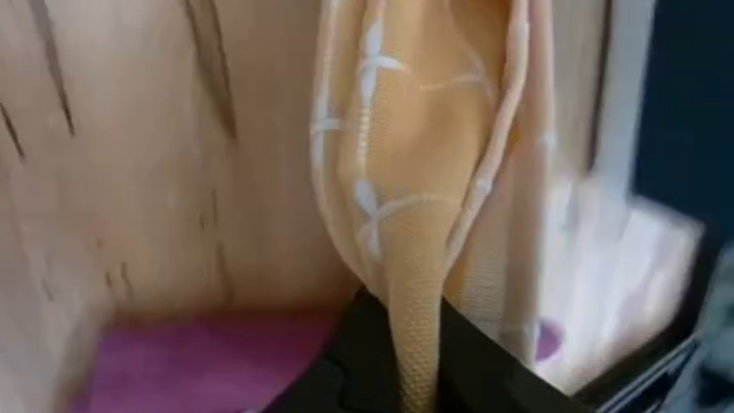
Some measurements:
How far is point (204,181) from me, looking through this camera?
Options: 77 millimetres | 162 millimetres
162 millimetres

Looking at this photo, what's the depth of point (96,45)?
Options: 89 millimetres | 198 millimetres | 60 millimetres | 133 millimetres
133 millimetres

Can you see whether point (424,184) or point (211,9) is farther from the camera?
Options: point (424,184) | point (211,9)
point (211,9)

What's the depth of point (299,354) in this frame?
Options: 86 millimetres | 187 millimetres
187 millimetres

Where along the depth axis is point (166,267), counting from the camera?
Options: 113 millimetres | 163 millimetres
163 millimetres

Camera-to-point (131,78) range?
Options: 65 millimetres | 301 millimetres | 140 millimetres
140 millimetres

Distance of point (131,78) relative to point (166,267)?
Options: 58 millimetres | 112 millimetres
58 millimetres

